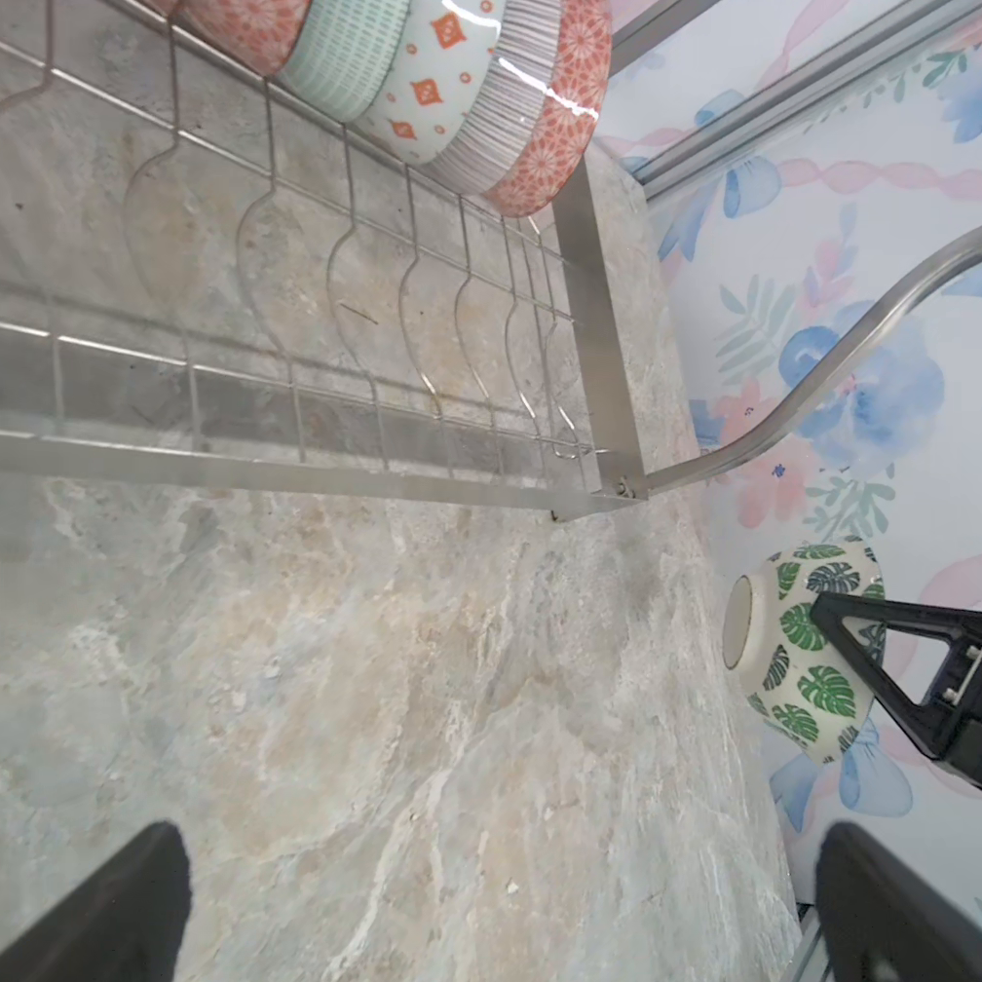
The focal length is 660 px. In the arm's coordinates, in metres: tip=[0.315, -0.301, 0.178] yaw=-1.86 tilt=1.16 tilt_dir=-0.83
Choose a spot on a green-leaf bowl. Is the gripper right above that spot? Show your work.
Green-leaf bowl: at (800, 652)
Where the gripper would land: (67, 836)
Offset right in the image: about 0.281 m
Offset up in the image: about 0.074 m
Image right, in the arm's axes = (cos(yaw), sin(yaw)) = (cos(-1.86), sin(-1.86)) = (-0.285, -0.958)
Image up, in the arm's axes = (-sin(yaw), cos(yaw)) = (0.958, -0.285)
Move = offset right * image right + offset up * image up = 0.281 * (-0.285, -0.958) + 0.074 * (0.958, -0.285) = (-0.009, -0.290) m
New position = tip + move = (0.315, -0.301) + (-0.009, -0.290) = (0.306, -0.591) m
Distance to move = sqrt((-0.009)^2 + (-0.290)^2) = 0.290 m
Lined up (within 0.02 m)? 0.290 >= 0.02, so no
